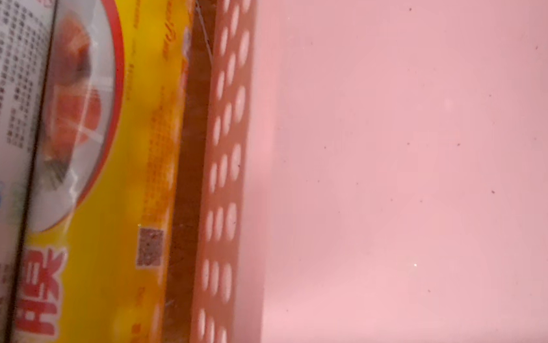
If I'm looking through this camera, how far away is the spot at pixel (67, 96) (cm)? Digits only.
11.9
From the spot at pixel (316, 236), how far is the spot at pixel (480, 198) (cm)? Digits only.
8.4
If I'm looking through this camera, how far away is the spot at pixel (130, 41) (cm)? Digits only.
12.3
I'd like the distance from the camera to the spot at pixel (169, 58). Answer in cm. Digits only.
13.1
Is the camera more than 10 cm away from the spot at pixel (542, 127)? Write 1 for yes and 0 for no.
1
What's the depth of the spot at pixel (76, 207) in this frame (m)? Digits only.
0.113
